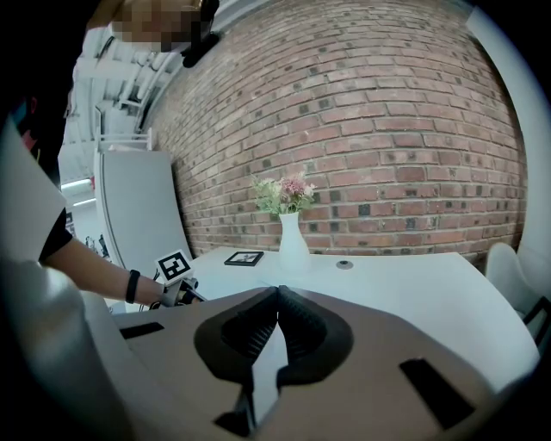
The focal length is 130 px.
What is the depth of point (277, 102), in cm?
45.1
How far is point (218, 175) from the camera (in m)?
0.694
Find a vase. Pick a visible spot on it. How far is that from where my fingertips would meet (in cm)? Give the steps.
Where the fingertips would meet: at (270, 283), depth ~ 10.7 cm
Vase: at (294, 251), depth ~ 38.6 cm
Forward = object depth - fingertip depth = 38.6 - 10.7 = 27.9 cm
Right of the fingertips ~ 5.5 cm
Down from the fingertips ~ 3.8 cm
Distance = sqrt(forward**2 + right**2 + down**2) = sqrt(27.9**2 + 5.5**2 + 3.8**2) = 28.7 cm
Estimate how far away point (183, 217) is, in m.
1.016
